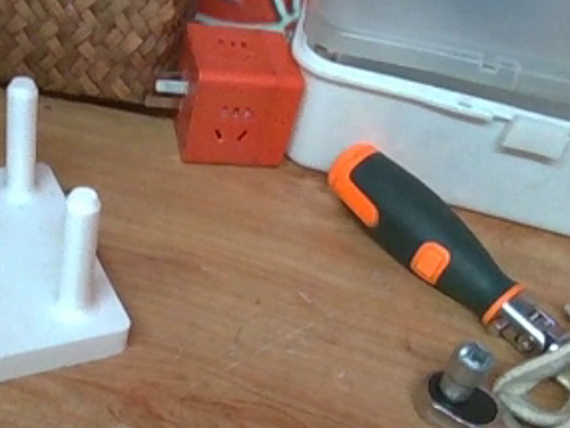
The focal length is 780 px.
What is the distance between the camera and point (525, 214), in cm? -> 46.7 centimeters, roughly.
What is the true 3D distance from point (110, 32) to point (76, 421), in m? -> They're about 0.224 meters apart.
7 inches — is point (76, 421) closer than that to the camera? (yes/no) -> No.
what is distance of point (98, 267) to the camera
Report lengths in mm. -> About 341 millimeters from the camera.
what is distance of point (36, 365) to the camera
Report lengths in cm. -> Around 30.3 centimeters.
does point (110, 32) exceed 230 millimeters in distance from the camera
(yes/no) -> Yes.
